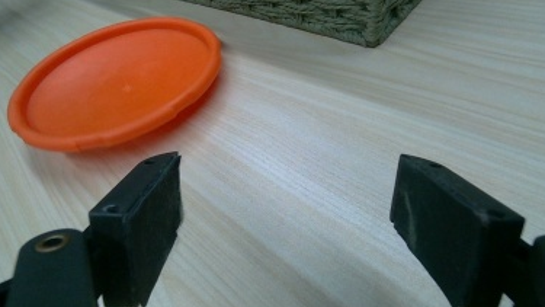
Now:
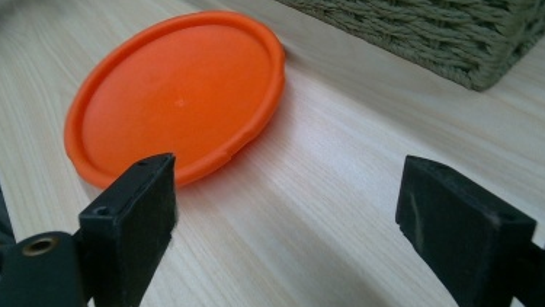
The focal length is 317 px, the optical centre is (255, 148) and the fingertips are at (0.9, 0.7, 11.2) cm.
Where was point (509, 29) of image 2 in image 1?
out of view
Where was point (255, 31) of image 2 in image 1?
[194, 30]
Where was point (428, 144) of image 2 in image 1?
[336, 88]
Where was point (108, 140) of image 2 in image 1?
[55, 118]
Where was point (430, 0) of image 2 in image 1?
out of view
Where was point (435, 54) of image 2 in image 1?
[334, 22]
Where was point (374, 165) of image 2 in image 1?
[295, 109]
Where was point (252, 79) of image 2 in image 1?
[190, 63]
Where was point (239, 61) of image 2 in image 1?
[179, 52]
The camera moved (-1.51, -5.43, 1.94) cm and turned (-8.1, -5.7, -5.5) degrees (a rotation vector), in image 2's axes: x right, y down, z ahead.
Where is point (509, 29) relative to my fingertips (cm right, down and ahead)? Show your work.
Match in image 1: out of view, so can't triangulate
Depth ≈ 13.4 cm
Right of the camera ≈ 10.9 cm
Down from the camera ≈ -5.1 cm
Offset = (right, down, depth) - fingertips = (10.9, -5.1, 13.4) - (0.9, 0.7, 11.2) = (10.0, -5.8, 2.2) cm
If I closed now, would that point be between the fingertips? no
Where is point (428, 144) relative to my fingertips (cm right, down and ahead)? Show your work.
Match in image 1: (336, 88)
Lens distortion: small
Corrected for the turn = (336, 88) rotated by (8.1, 5.7, 5.5) degrees = (382, 48)
Disparity in y = 48 - 144 = -96 px
Pixels from centre = 48 - 148 = -100 px
Depth = (focal length * move down - pixels from centre * move ahead) / disparity = (317 * (-5.43) - (-100) * 1.94) / (-96) = (-1721.31 - (-194)) / (-96) = -1527.31 / (-96) = 15.9 cm
Right of the camera = (x - centre x) * depth / focal length = (428 - 255) * 15.9 / 317 = 8.7 cm
Down from the camera = (y - centre y) * depth / focal length = (144 - 148) * 15.9 / 317 = -0.2 cm
Offset = (right, down, depth) - fingertips = (8.7, -0.2, 15.9) - (0.9, 0.7, 11.2) = (7.8, -0.9, 4.7) cm
If I closed now, would that point be between the fingertips? no
